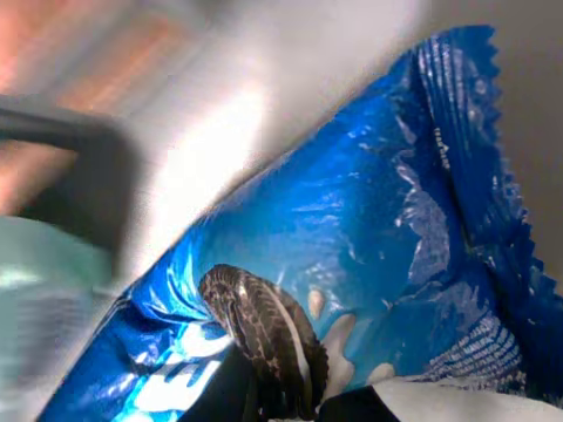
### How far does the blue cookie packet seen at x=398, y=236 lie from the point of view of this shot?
6.8 cm, roughly.

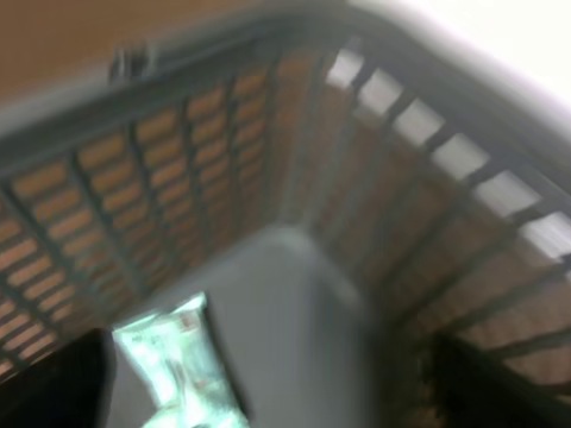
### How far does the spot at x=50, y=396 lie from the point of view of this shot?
7.1 cm, roughly.

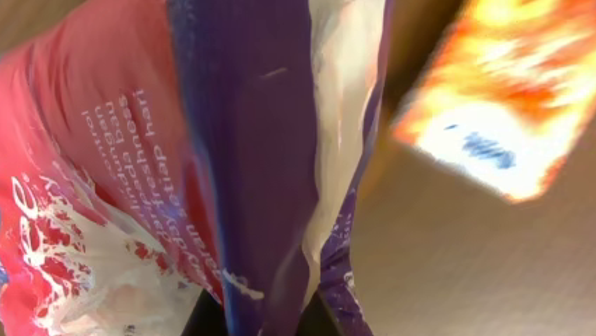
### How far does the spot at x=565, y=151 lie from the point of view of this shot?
19.3 cm, roughly.

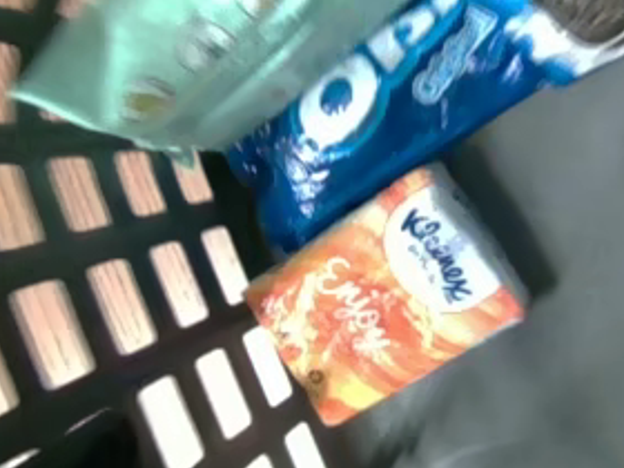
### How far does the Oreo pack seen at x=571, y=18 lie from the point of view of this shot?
18.1 cm, roughly.

